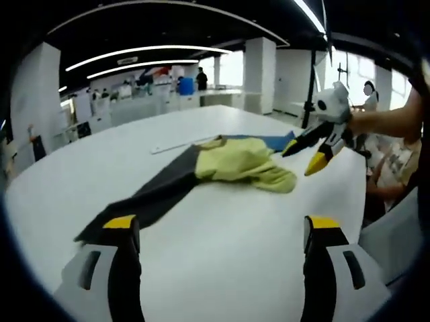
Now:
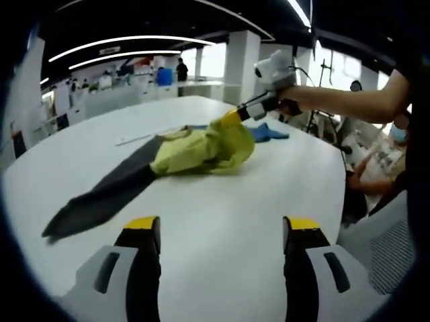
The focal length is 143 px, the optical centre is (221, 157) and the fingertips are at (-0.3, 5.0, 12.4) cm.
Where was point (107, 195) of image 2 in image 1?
[148, 201]
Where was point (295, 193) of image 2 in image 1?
[321, 197]
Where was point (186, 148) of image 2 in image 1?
[226, 157]
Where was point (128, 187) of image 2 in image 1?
[170, 193]
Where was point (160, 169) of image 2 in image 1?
[203, 176]
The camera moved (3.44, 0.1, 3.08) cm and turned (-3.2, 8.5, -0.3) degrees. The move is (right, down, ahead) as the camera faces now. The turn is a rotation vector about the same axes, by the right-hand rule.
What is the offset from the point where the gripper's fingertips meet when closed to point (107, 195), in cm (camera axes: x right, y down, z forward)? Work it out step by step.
Same point in image 1: (148, 201)
Lens distortion: too large to triangulate
Depth by eye ≈ 19.5 cm
Right of the camera ≈ -21.1 cm
Down from the camera ≈ 7.1 cm
From the fingertips = (right, down, depth) - fingertips = (-21.1, 7.1, 19.5) - (-0.3, 5.0, 12.4) = (-20.8, 2.1, 7.1) cm
Between the fingers? no
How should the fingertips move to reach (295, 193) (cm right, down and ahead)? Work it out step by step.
Same point in image 1: (321, 197)
Lens distortion: too large to triangulate
Depth by eye ≈ 26.5 cm
Right of the camera ≈ 15.8 cm
Down from the camera ≈ 7.6 cm
From the fingertips = (right, down, depth) - fingertips = (15.8, 7.6, 26.5) - (-0.3, 5.0, 12.4) = (16.1, 2.6, 14.1) cm
Between the fingers? no
